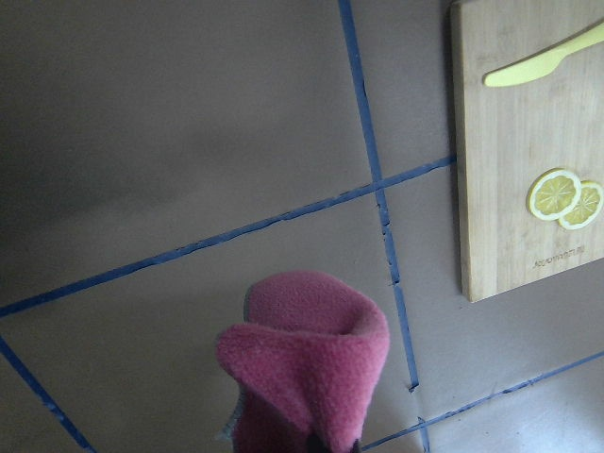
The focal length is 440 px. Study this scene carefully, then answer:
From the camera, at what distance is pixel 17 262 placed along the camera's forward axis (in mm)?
384

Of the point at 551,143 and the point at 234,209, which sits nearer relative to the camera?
the point at 234,209

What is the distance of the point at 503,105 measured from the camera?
1.351 ft

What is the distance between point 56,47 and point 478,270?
0.458 meters

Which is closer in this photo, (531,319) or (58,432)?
(58,432)

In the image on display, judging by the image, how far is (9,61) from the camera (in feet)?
1.044

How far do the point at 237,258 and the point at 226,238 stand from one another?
0.082 feet

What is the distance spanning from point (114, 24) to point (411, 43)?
242 mm

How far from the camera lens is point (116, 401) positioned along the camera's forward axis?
1.565 feet

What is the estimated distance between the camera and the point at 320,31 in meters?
0.360

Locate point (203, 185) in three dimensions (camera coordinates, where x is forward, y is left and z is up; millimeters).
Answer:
(393, 89, 39)

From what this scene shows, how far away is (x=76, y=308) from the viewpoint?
0.417 metres

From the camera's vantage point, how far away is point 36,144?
1.135ft

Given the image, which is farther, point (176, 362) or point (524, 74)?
point (176, 362)

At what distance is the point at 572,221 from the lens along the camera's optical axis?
495 mm

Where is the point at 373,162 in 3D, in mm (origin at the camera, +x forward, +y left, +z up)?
(425, -69, 64)

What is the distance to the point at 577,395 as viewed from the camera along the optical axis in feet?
2.269

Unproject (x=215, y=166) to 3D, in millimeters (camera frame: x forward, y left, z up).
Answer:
(389, 77, 55)

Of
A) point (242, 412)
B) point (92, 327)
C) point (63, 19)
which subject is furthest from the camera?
point (92, 327)

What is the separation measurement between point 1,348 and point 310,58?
39.3 cm

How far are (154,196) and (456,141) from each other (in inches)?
11.55

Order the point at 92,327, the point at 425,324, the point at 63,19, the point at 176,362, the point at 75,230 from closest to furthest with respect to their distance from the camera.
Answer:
the point at 63,19, the point at 75,230, the point at 92,327, the point at 176,362, the point at 425,324

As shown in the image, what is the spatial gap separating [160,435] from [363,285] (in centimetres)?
29.7
